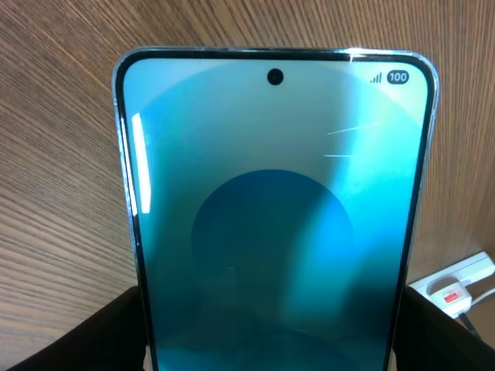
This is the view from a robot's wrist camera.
(1) Teleop question: on the wrist feed, do I drive up or down to aim at the phone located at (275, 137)?
Solution: Direction: up.
